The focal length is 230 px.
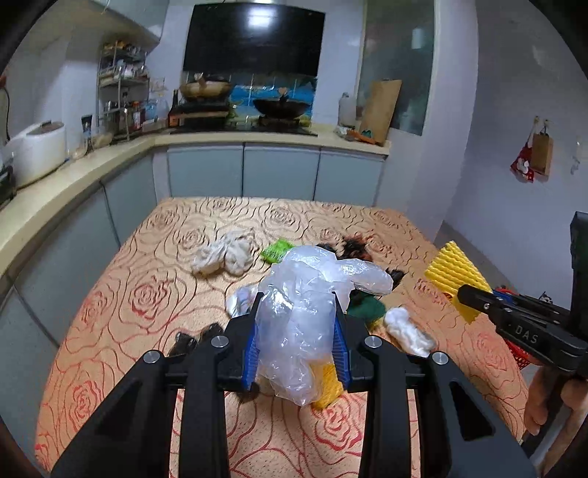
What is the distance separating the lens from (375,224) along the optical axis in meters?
0.513

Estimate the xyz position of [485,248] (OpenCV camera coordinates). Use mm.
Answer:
(1900, 43, 1647)

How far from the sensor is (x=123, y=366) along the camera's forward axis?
16.8 cm

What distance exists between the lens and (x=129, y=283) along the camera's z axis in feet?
0.885

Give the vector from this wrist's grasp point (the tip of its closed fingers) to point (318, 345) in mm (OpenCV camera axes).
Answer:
(12, 15, -26)

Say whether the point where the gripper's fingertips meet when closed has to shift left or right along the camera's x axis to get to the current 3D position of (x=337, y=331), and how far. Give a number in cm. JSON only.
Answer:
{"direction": "right", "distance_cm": 1.9}

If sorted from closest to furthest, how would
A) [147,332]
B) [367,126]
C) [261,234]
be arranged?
1. [147,332]
2. [261,234]
3. [367,126]

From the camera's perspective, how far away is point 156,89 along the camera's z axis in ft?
3.381

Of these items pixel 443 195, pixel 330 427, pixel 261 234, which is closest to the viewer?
pixel 330 427

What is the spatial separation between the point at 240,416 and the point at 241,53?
1.617m

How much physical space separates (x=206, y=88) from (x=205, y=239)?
95.7 cm

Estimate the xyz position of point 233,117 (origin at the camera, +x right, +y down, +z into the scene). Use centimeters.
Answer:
(-40.9, -85.2, 131.5)

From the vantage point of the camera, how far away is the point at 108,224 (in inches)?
20.90

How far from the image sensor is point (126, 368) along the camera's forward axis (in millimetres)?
167

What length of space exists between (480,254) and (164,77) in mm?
3069

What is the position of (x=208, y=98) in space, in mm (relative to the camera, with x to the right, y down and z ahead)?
(-447, -764, 946)

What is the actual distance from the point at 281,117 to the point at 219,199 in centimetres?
85.0

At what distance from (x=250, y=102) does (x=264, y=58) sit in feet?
1.079

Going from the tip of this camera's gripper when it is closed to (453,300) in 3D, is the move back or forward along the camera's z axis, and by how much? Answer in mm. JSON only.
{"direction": "forward", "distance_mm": 45}

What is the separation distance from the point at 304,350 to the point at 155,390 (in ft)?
0.235

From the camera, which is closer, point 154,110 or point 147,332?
point 147,332

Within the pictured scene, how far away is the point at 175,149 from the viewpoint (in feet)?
2.863

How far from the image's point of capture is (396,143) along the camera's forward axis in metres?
1.014

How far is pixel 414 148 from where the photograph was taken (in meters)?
0.892

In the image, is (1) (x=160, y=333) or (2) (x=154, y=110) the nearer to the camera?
(1) (x=160, y=333)

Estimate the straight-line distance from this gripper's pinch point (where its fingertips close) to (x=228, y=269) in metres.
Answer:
0.204

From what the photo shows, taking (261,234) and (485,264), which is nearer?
(261,234)
